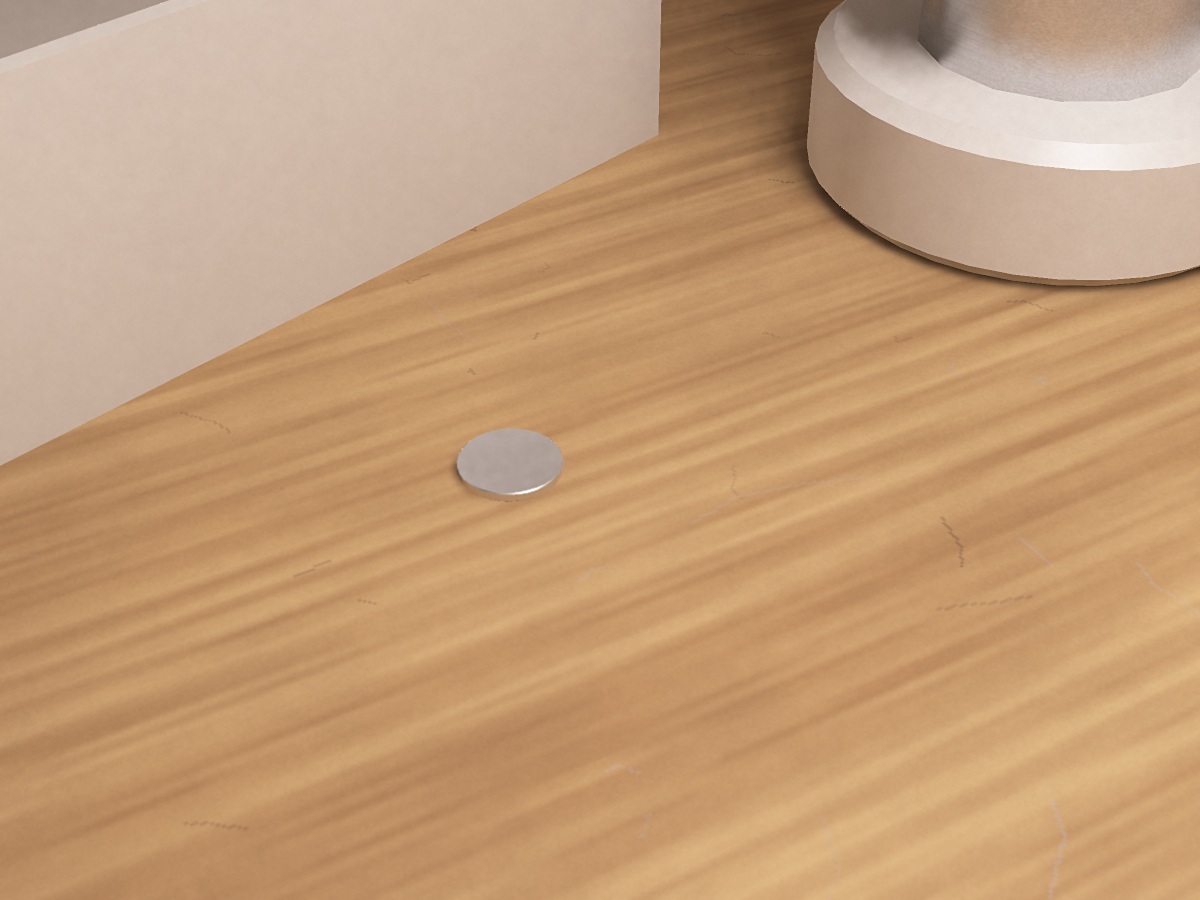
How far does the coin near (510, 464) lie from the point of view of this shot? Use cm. 31.6 cm
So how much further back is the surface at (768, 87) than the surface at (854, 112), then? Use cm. 7.5 cm
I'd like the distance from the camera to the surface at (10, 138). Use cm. 29.1 cm
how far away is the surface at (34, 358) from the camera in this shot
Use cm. 31.5 cm
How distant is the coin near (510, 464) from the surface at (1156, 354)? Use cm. 14.0 cm
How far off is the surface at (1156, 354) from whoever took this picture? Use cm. 34.9 cm
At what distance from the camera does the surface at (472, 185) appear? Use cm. 38.4 cm
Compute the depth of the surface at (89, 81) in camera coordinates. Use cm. 29.8 cm
